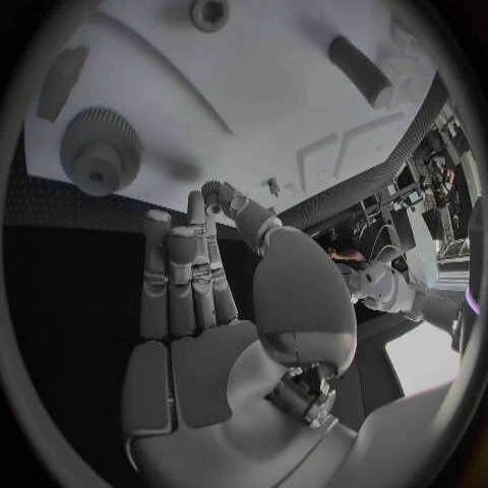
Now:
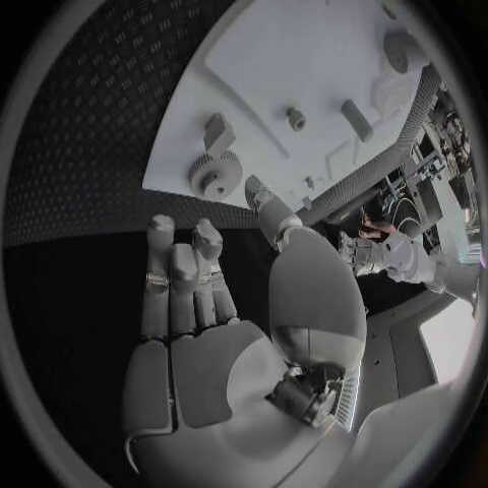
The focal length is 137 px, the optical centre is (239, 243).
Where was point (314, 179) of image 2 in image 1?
[281, 184]
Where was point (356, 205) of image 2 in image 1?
[328, 225]
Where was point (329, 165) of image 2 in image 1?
[304, 166]
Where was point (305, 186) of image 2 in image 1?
[267, 192]
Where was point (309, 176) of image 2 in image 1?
[273, 178]
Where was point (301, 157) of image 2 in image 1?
[255, 137]
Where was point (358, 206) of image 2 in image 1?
[329, 226]
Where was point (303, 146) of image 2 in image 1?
[256, 113]
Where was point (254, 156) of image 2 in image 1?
[162, 121]
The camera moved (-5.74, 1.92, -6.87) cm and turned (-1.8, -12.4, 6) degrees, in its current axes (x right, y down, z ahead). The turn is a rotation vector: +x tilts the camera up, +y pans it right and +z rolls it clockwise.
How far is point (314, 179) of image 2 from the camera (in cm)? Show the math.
In image 1: (281, 184)
Lens distortion: too large to triangulate
Estimated depth ≈ 24.5 cm
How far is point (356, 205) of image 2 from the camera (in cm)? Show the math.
In image 1: (328, 225)
Lens distortion: too large to triangulate
Estimated depth ≈ 114.3 cm
